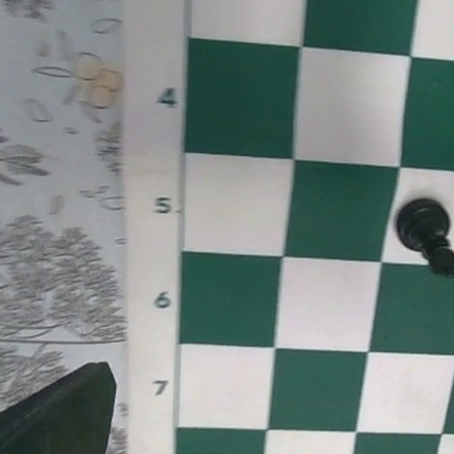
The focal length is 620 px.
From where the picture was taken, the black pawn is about 21 centimeters away.
